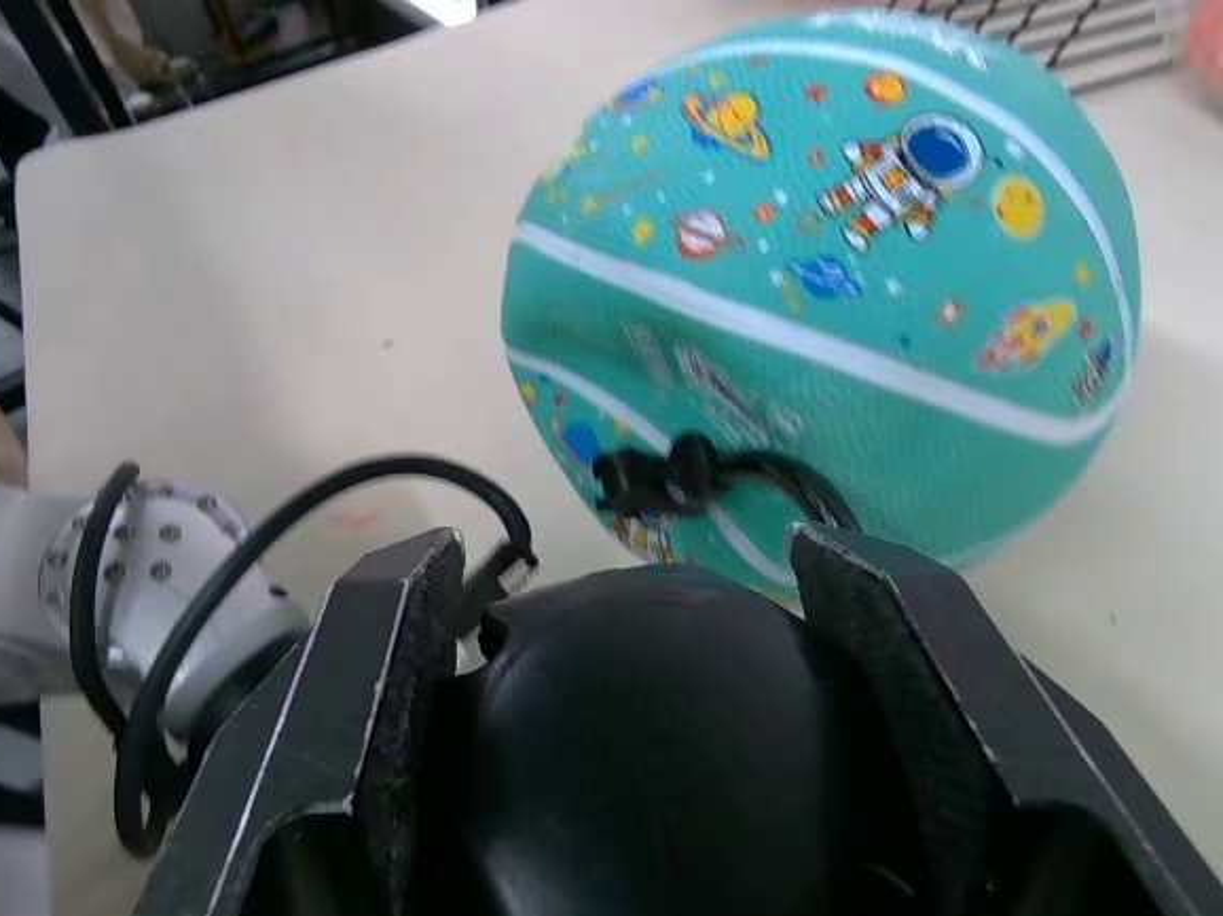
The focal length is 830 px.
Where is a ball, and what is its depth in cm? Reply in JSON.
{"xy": [834, 242], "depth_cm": 16.6}
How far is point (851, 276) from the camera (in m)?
0.165
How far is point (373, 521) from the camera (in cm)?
31.5
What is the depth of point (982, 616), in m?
0.068
